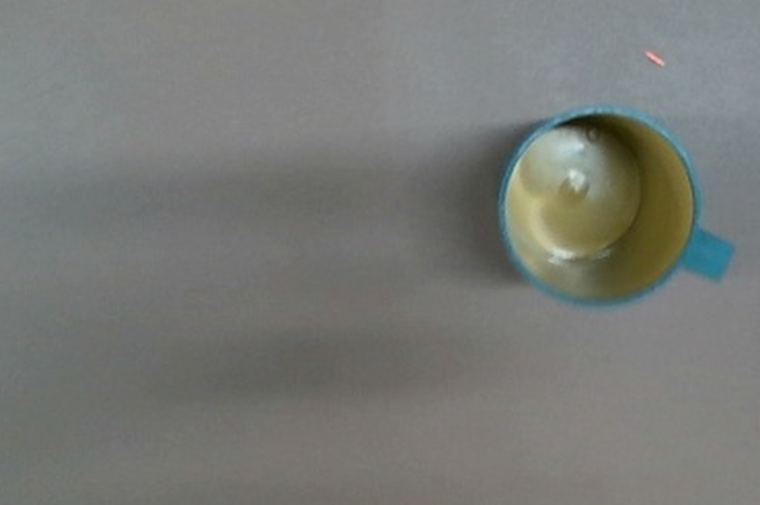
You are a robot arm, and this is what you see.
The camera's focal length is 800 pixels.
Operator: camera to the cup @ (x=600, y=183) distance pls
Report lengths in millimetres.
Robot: ~412 millimetres
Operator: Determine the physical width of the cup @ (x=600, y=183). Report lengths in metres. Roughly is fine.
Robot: ~0.10 metres
